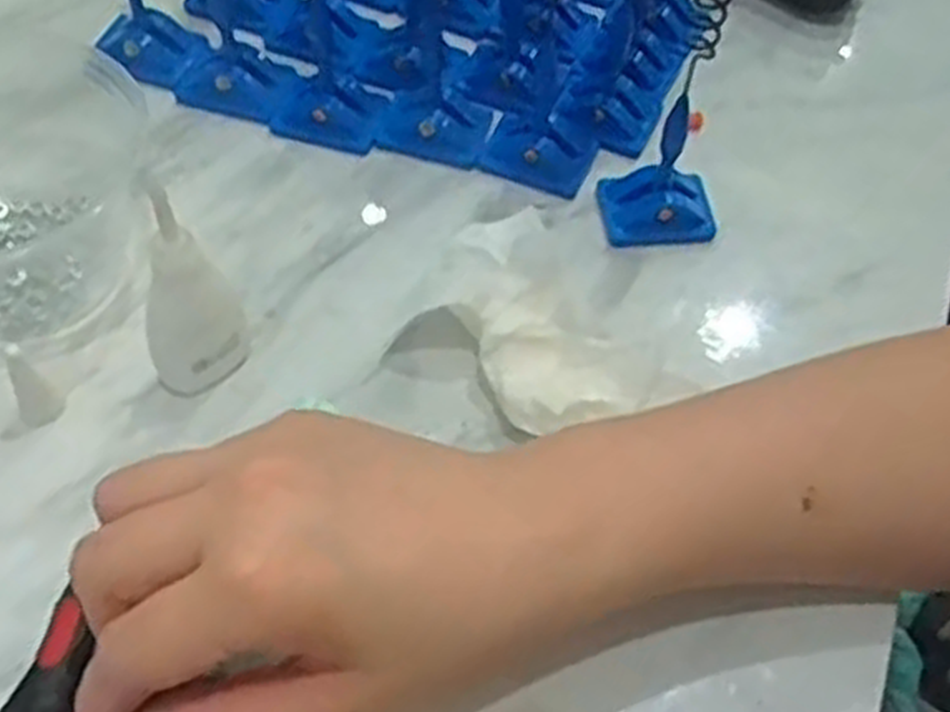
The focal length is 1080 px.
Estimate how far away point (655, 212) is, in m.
0.428
